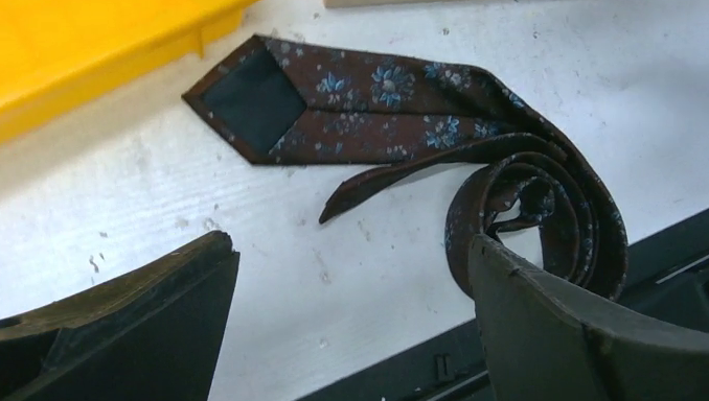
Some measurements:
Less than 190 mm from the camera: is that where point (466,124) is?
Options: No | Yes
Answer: No
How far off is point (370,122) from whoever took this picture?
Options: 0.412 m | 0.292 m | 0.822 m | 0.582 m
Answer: 0.292 m
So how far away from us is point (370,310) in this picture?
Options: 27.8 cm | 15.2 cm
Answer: 27.8 cm
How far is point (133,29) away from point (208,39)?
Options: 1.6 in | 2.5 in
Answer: 2.5 in
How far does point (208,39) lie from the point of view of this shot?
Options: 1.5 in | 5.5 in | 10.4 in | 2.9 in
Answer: 10.4 in
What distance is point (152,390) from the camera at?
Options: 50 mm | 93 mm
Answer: 93 mm
